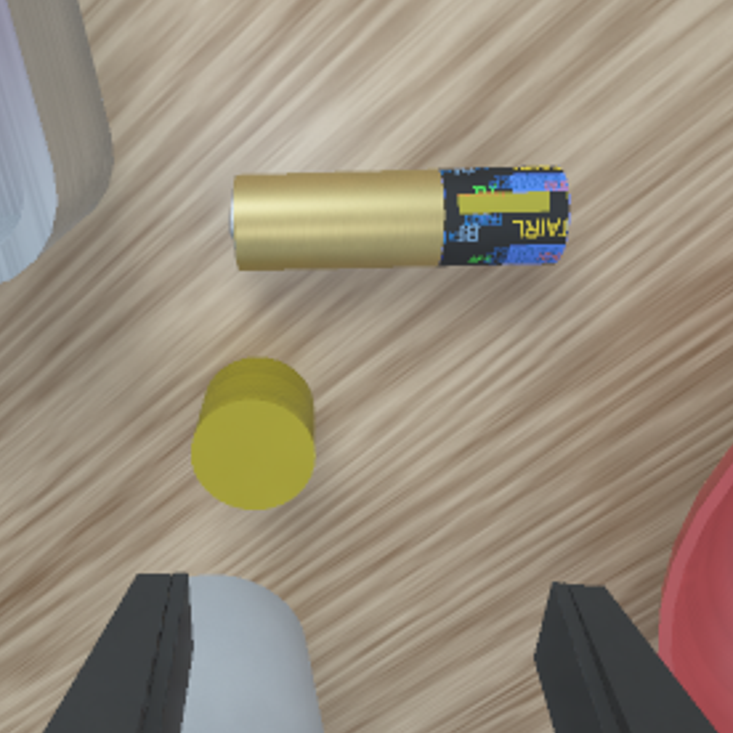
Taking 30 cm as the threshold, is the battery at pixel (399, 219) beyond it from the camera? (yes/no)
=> No.
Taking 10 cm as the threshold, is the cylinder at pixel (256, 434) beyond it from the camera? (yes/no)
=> Yes.
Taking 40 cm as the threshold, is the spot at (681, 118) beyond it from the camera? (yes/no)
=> No.
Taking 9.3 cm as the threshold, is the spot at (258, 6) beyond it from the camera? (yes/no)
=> Yes.
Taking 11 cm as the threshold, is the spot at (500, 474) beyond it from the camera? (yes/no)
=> Yes.
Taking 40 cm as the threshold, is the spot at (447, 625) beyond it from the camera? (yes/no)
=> No.
